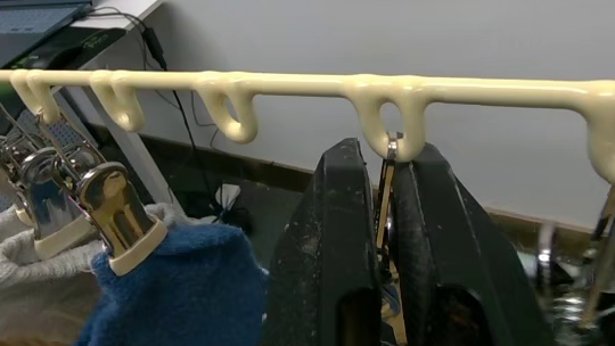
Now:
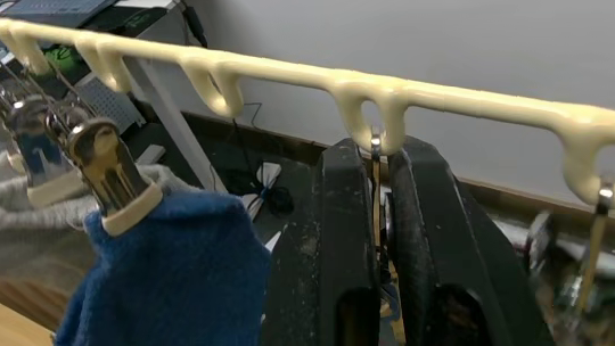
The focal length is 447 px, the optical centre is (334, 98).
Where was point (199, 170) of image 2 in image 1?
[157, 193]
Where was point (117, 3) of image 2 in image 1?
[73, 24]
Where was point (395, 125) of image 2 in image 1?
moved
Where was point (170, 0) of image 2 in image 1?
[129, 21]
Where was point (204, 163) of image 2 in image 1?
[161, 186]
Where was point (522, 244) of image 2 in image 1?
hidden
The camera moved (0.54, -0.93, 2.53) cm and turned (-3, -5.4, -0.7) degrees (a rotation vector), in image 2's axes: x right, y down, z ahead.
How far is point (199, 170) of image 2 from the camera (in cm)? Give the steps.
Same point in image 1: (157, 193)
Lens distortion: small
With the camera's turn undone = (157, 193) rotated by (3, 5.4, 0.7) degrees = (205, 164)
Parallax in x = 205 - 199 = 6 px, too small to triangulate
Depth ≈ 111.6 cm
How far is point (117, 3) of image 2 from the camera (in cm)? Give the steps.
Same point in image 1: (73, 24)
Lens distortion: small
With the camera's turn undone = (73, 24) rotated by (3, 5.4, 0.7) degrees = (125, 1)
Parallax in x = 125 - 117 = 8 px, too small to triangulate
Depth ≈ 94.9 cm
